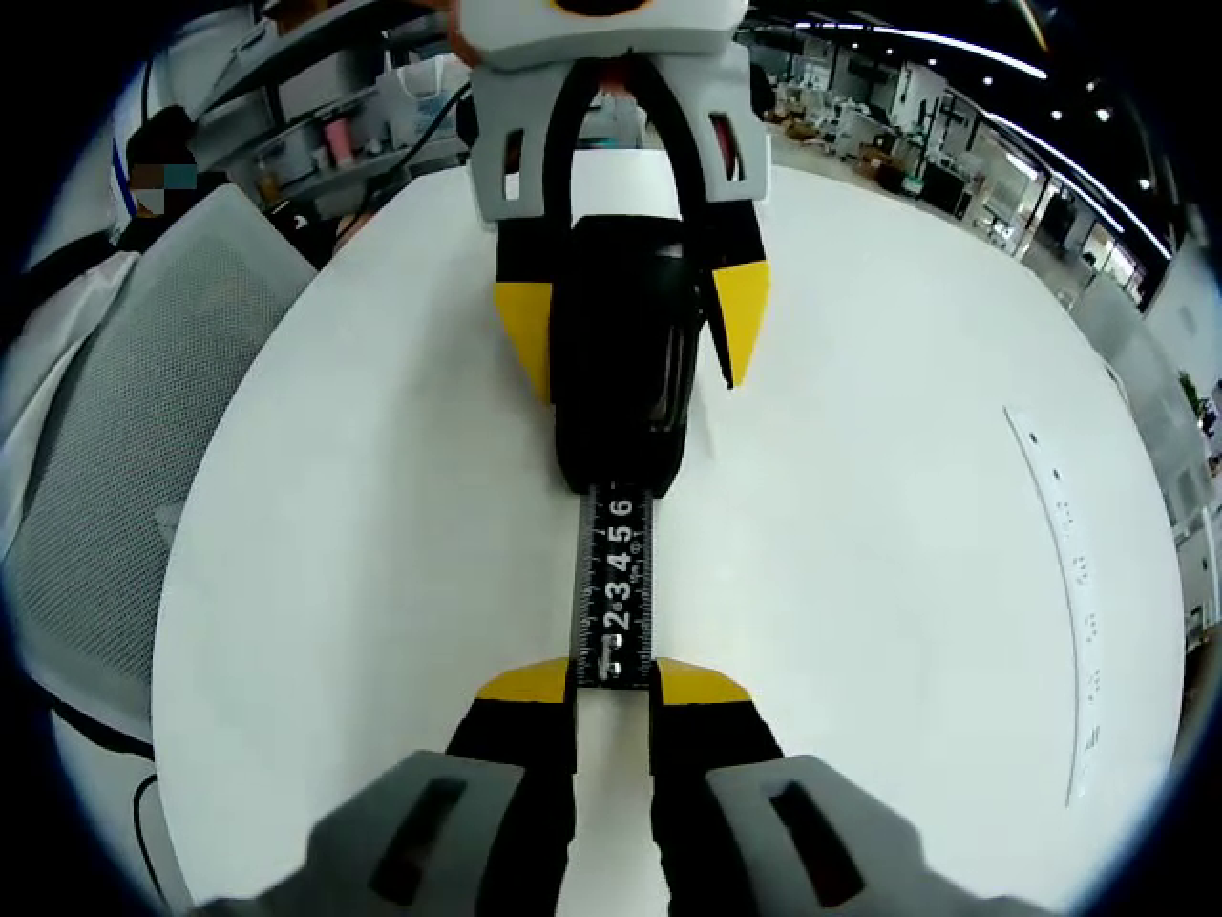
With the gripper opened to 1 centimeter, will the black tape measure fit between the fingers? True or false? false
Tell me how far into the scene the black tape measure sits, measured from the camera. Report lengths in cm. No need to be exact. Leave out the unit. 14
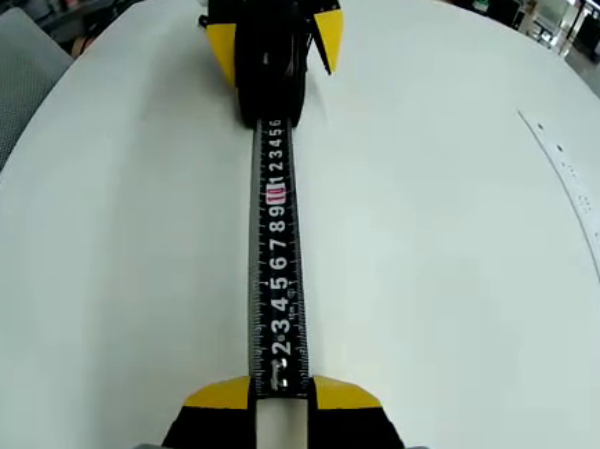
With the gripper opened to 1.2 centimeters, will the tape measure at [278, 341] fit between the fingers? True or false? false
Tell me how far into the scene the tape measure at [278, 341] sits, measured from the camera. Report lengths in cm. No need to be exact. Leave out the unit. 12
